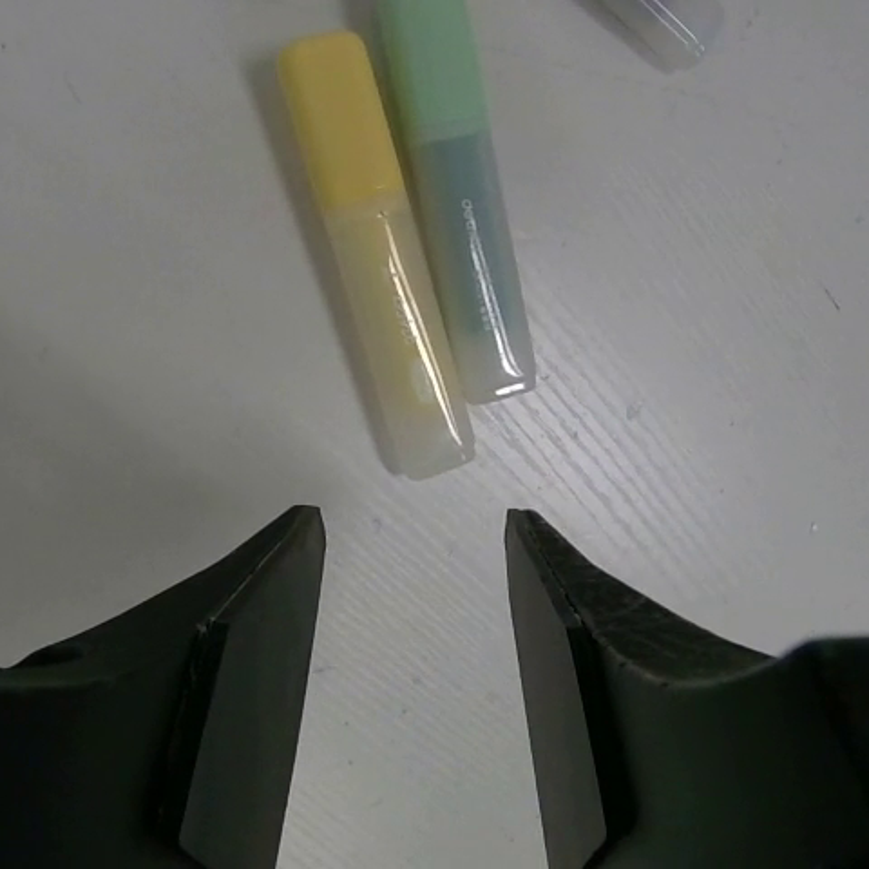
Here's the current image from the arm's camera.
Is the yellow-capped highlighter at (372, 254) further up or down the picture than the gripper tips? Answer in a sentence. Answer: In the picture, the yellow-capped highlighter at (372, 254) appears further up.
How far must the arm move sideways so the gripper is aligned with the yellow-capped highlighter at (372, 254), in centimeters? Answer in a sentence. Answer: The left/right gap between the gripper fingers and the yellow-capped highlighter at (372, 254) measures 1.1 cm left.
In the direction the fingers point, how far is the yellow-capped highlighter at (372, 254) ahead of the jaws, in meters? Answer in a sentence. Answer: The yellow-capped highlighter at (372, 254) lies ahead of the gripper tips, along the gripper axis, by 0.072 m.
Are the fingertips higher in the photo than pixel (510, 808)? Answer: Yes.
